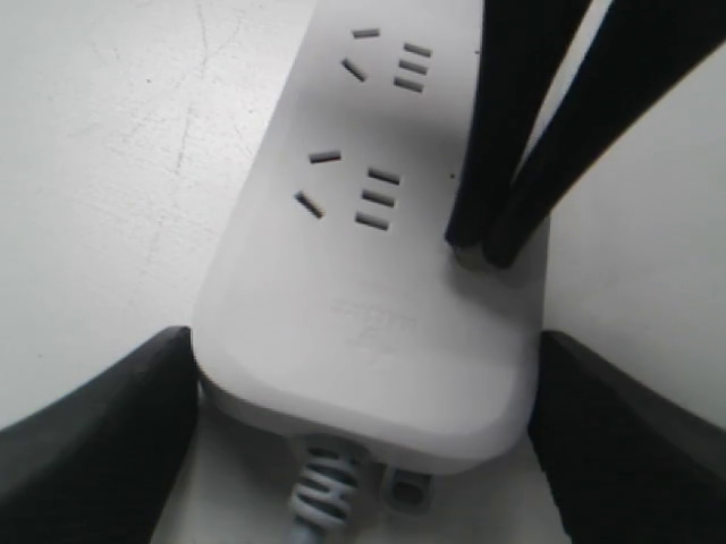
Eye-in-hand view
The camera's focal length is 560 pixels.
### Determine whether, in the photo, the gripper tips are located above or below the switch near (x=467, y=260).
below

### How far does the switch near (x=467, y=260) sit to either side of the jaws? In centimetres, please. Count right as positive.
1.9

